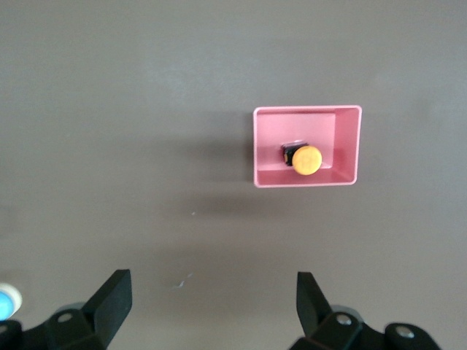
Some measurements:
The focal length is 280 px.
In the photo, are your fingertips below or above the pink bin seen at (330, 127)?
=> In the photo, the fingertips are below the pink bin seen at (330, 127).
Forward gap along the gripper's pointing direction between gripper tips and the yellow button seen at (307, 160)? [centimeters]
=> I'd say 21.8 cm.
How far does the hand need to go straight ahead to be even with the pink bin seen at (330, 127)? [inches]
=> About 11.6 in.
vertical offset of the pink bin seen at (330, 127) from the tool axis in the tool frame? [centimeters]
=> In the gripper's own frame, the vertical correction needed to align with the pink bin seen at (330, 127) is 10.3 cm up.
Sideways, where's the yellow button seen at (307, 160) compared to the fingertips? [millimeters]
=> 109 mm right to line up with the yellow button seen at (307, 160).
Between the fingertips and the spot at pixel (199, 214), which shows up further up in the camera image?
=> The spot at pixel (199, 214) is further up in the camera image.
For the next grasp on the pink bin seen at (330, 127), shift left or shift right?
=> Right.
